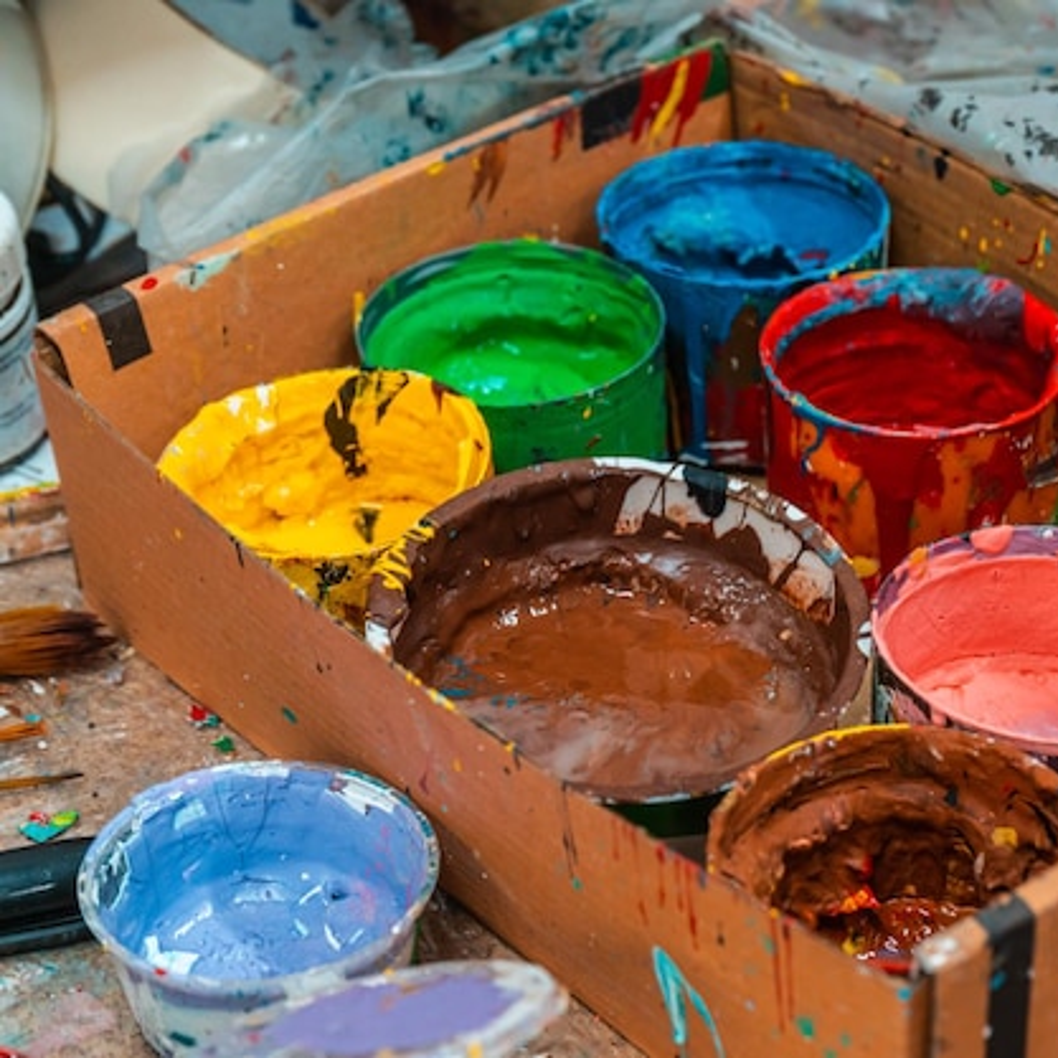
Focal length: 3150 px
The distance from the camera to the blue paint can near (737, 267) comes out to 45.2 inches.
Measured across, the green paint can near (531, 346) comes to 4.3 inches.
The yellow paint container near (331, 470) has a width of 4.1 inches.
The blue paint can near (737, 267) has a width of 4.1 inches.
